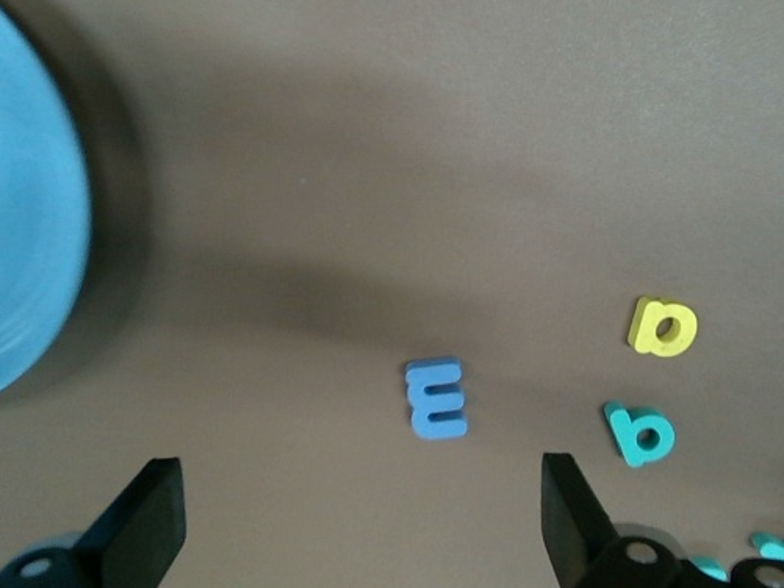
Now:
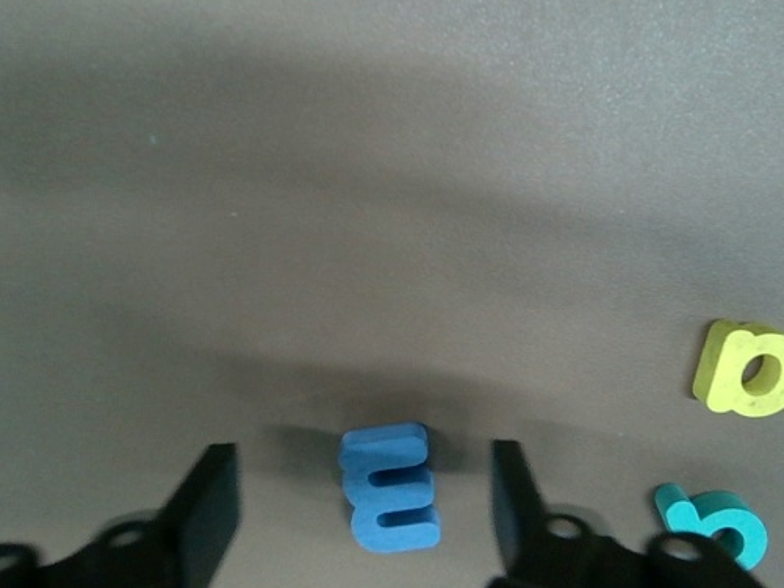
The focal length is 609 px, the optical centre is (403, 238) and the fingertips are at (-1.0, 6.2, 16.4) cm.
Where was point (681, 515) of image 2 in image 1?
[619, 419]
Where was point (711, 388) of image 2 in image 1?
[637, 338]
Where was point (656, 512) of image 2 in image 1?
[604, 417]
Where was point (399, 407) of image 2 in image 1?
[444, 345]
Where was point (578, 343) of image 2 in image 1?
[556, 308]
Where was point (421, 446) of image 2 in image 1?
[457, 371]
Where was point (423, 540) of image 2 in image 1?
[456, 431]
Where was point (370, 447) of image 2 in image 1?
[426, 370]
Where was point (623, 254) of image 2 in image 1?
[584, 252]
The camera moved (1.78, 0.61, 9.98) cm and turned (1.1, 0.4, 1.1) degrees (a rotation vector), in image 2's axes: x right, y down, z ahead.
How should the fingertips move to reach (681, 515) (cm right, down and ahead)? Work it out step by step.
Same point in image 1: (619, 419)
Lens distortion: small
With the camera's turn undone = (619, 419) rotated by (-1.1, -0.4, -1.1) degrees = (619, 427)
Shift in y = 427 - 515 = -88 px
Pixels from centre = 427 - 238 = 189 px
Depth = (focal length · move down - pixels from centre · move ahead) / shift = (609 · 0.61 - 189 · 9.98) / (-88) = (371.49 - 1886.22) / (-88) = -1514.73 / (-88) = 17.2 cm
Right of the camera ≈ 8.0 cm
Down from the camera ≈ 8.0 cm
From the fingertips = (right, down, depth) - fingertips = (8.0, 8.0, 17.2) - (-1.0, 6.2, 16.4) = (9.0, 1.8, 0.8) cm
Is that point where the fingertips would close? no
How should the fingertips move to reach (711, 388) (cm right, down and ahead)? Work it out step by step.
Same point in image 1: (637, 338)
Lens distortion: small
With the camera's turn undone = (637, 338) rotated by (-1.1, -0.4, -1.1) degrees = (635, 345)
Shift in x = 635 - 711 = -76 px
Pixels from centre = 635 - 403 = 232 px
Depth = (focal length · move right - pixels from centre · move ahead) / shift = (609 · 1.78 - 232 · 9.98) / (-76) = (1084.02 - 2315.36) / (-76) = -1231.34 / (-76) = 16.2 cm
Right of the camera = (x - centre x) · depth / focal length = (711 - 403) · 16.2 / 609 = 8.2 cm
Down from the camera = (y - centre y) · depth / focal length = (388 - 238) · 16.2 / 609 = 4.0 cm
From the fingertips = (right, down, depth) - fingertips = (8.2, 4.0, 16.2) - (-1.0, 6.2, 16.4) = (9.2, -2.2, -0.2) cm
Is that point where the fingertips would close? no
